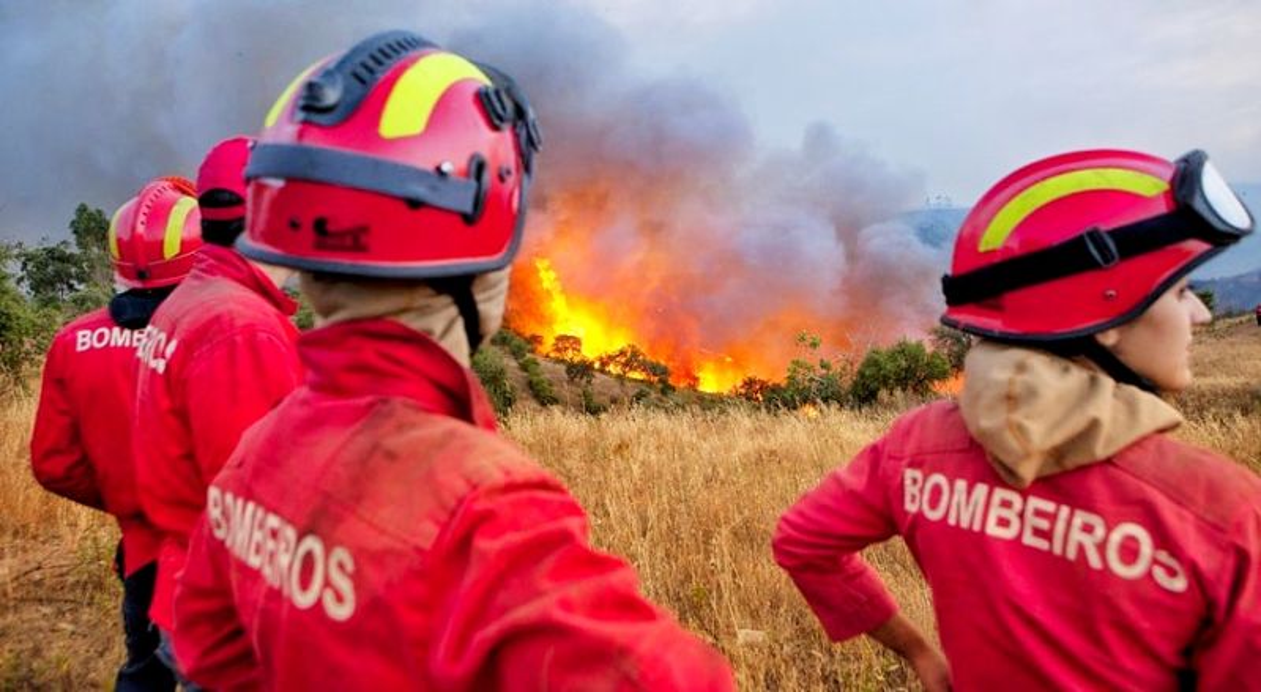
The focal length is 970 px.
As the crow flies, the white lettering on jacket at x=1041, y=525 to the red helmet at x=1086, y=241 is 28 cm.
The distance from the camera to the white lettering on jacket at x=1041, y=525 is 93 cm.
Measured from the camera, the goggles on helmet at x=1121, y=241 is 96 cm away.
The red helmet at x=1086, y=241 appears at a camera distance of 97 cm.
A straight line from the goggles on helmet at x=1121, y=241 to the red helmet shell at x=399, y=134 would be 70 cm long.
The point at x=823, y=571 and the red helmet shell at x=399, y=134 differ in depth, and the closer of them is the red helmet shell at x=399, y=134.
A straight line from the point at x=456, y=219 to the point at x=319, y=505 would be 27 cm long.
